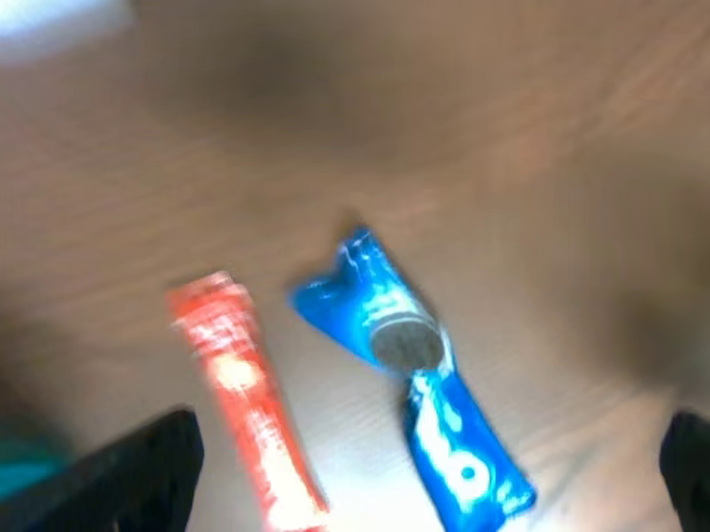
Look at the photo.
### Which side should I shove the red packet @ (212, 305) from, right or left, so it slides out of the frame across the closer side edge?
Right

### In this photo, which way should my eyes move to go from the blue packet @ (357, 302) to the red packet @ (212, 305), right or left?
Left

